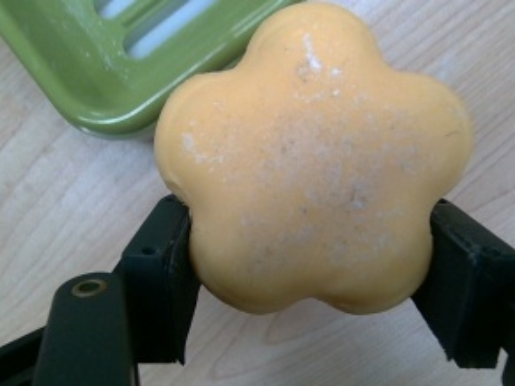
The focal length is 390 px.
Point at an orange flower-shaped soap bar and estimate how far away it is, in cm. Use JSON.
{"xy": [315, 142], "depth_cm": 7.3}
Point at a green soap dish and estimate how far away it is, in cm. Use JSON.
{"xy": [108, 52], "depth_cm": 14.2}
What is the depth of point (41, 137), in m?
0.151
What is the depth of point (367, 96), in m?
0.073
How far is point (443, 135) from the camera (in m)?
0.075
